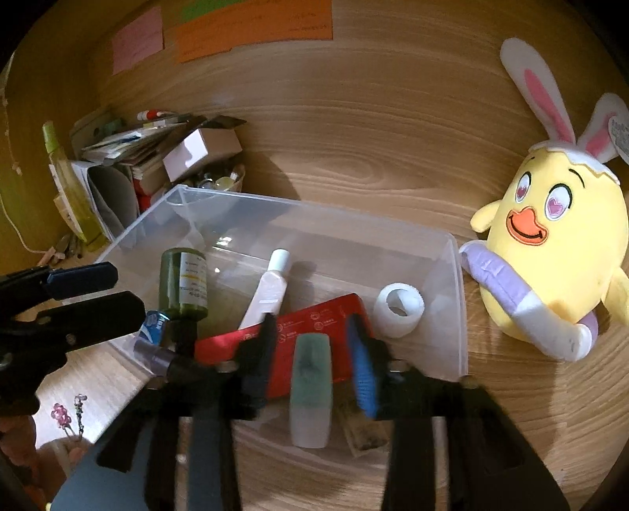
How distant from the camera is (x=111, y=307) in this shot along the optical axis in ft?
0.252

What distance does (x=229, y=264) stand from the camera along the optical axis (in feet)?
0.792

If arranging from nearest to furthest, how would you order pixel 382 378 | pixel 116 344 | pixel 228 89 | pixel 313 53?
pixel 382 378 → pixel 116 344 → pixel 313 53 → pixel 228 89

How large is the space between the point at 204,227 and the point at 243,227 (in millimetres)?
54

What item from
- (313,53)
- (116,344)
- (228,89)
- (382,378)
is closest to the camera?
(382,378)

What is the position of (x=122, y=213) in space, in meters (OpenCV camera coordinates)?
(-0.238, -0.060, 0.236)

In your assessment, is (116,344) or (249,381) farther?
(116,344)

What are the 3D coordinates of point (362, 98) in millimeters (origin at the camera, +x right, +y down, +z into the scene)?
(52, -164, 202)

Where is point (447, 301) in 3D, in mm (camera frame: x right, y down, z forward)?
(87, 25, 136)

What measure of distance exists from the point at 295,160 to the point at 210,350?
0.227m

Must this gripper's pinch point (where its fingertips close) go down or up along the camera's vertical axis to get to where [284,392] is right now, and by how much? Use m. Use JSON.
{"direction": "down", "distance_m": 0.046}

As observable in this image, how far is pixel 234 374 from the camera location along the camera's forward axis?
0.073 m

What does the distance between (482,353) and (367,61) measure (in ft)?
0.951

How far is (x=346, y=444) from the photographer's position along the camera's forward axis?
12.4cm

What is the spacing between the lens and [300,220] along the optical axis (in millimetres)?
193

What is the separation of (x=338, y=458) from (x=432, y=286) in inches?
5.63

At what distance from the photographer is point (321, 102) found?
0.217 metres

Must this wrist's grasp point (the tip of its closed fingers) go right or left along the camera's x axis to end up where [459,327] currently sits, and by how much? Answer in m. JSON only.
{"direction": "right", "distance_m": 0.077}

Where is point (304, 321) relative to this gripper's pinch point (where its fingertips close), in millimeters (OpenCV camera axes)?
(-5, 5, 34)

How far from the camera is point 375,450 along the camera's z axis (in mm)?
114

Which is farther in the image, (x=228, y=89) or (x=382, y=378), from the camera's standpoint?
(x=228, y=89)

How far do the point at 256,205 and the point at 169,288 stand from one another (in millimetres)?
97

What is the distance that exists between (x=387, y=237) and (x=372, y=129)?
0.128 meters

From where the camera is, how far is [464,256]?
0.587 ft

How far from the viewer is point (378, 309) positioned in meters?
0.175

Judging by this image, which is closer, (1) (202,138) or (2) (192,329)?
(2) (192,329)

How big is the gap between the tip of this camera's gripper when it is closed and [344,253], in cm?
9.0
